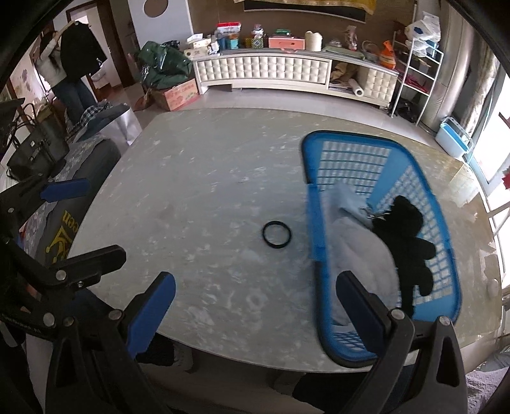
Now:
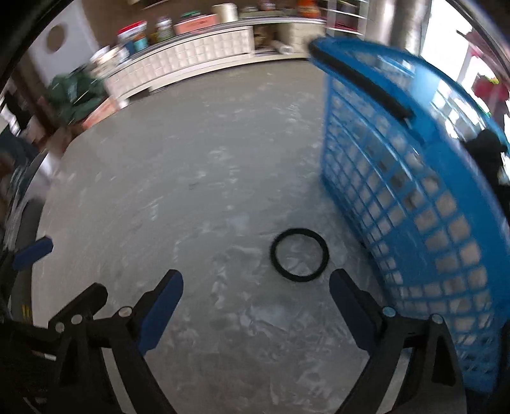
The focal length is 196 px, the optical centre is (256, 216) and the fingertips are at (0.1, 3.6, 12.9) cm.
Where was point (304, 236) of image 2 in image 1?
[283, 227]
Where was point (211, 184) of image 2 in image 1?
[249, 185]
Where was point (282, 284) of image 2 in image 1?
[262, 245]
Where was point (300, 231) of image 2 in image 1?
[281, 224]
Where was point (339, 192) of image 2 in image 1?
[309, 214]
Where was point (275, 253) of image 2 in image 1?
[265, 229]
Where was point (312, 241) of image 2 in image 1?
[286, 231]
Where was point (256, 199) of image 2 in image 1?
[269, 202]
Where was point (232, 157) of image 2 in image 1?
[266, 175]
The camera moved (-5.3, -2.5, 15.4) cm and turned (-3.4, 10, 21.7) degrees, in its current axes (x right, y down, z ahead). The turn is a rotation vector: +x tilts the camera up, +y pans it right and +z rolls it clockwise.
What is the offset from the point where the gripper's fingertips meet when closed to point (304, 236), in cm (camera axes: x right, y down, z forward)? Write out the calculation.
In image 1: (283, 227)
Lens distortion: small
Corrected for the turn = (283, 227) rotated by (3.4, -10, -21.7) degrees = (249, 211)
Disparity in x = 249 - 304 = -55 px
Pixels from centre = 249 - 256 = -7 px
Depth = (focal length * move right - pixels from centre * move ahead) / disparity = (196 * (-5.3) - (-7) * 15.4) / (-55) = (-1038.8 - (-107.8)) / (-55) = -931 / (-55) = 16.9 cm
Right of the camera: about 4.3 cm
Down from the camera: about 1.7 cm
Offset = (right, down, depth) - fingertips = (4.3, 1.7, 16.9) - (0.1, 3.6, 12.9) = (4.2, -1.9, 4.0) cm
Would closing now pinch that exact spot? no
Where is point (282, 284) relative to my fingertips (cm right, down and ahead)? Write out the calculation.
In image 1: (262, 245)
Lens distortion: too large to triangulate
Depth by eye: about 16.0 cm
Right of the camera: about 2.2 cm
Down from the camera: about 5.8 cm
Offset = (right, down, depth) - fingertips = (2.2, 5.8, 16.0) - (0.1, 3.6, 12.9) = (2.1, 2.2, 3.1) cm
Would closing now pinch that exact spot? no
